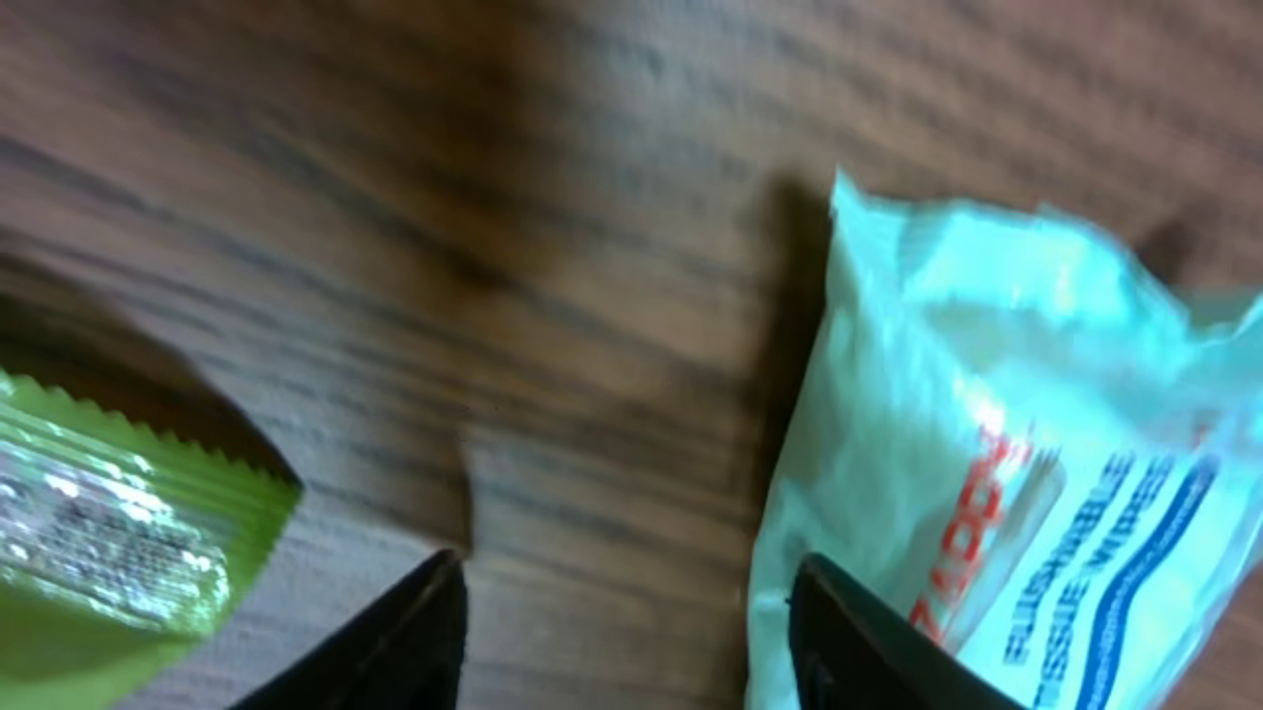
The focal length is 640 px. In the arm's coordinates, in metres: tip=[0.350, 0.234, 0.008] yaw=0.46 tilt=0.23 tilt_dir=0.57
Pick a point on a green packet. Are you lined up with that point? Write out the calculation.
Green packet: pixel (143, 521)
Going straight down, the gripper lands at: (606, 527)
Offset right in the image ≈ -0.060 m
Offset up in the image ≈ 0.018 m
Image right, in the arm's axes = (cos(yaw), sin(yaw)) = (cos(0.46), sin(0.46)) = (0.896, 0.444)
Image up, in the arm's axes = (-sin(yaw), cos(yaw)) = (-0.444, 0.896)
Move = offset right · image right + offset up · image up = -0.060 · (0.896, 0.444) + 0.018 · (-0.444, 0.896) = (-0.062, -0.011) m
Goal = tip + move = (0.350, 0.234) + (-0.062, -0.011) = (0.288, 0.223) m
Distance to move = √((-0.062)² + (-0.011)²) = 0.063 m
Lined up (within 0.02 m)? 0.063 ≥ 0.02, so no
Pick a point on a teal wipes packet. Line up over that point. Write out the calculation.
Teal wipes packet: pixel (1019, 480)
Going straight down, the gripper lands at: (606, 527)
Offset right in the image ≈ 0.053 m
Offset up in the image ≈ 0.019 m
Image right, in the arm's axes = (cos(yaw), sin(yaw)) = (cos(0.46), sin(0.46)) = (0.896, 0.444)
Image up, in the arm's axes = (-sin(yaw), cos(yaw)) = (-0.444, 0.896)
Move = offset right · image right + offset up · image up = 0.053 · (0.896, 0.444) + 0.019 · (-0.444, 0.896) = (0.039, 0.041) m
Goal = tip + move = (0.350, 0.234) + (0.039, 0.041) = (0.389, 0.275) m
Distance to move = √(0.039² + 0.041²) = 0.057 m
Lined up to begin with (within 0.02 m)? 0.057 ≥ 0.02, so no
